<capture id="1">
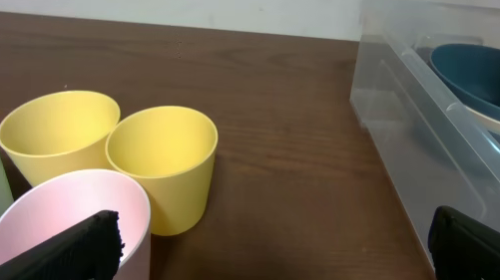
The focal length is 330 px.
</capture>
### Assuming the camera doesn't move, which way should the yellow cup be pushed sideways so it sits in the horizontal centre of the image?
right

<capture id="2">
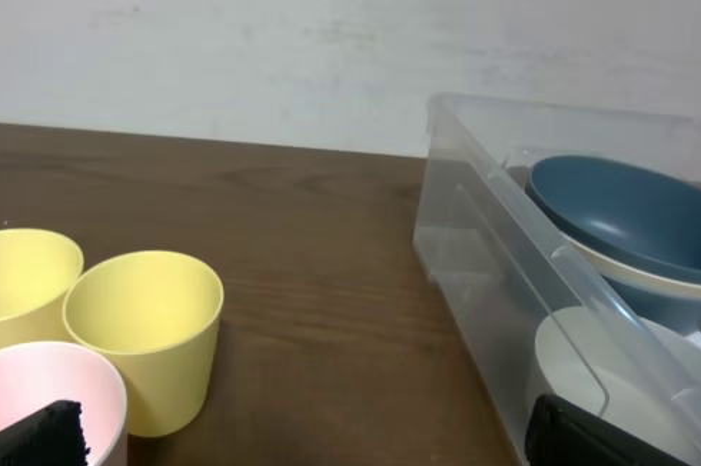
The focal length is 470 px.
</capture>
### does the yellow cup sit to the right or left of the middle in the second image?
left

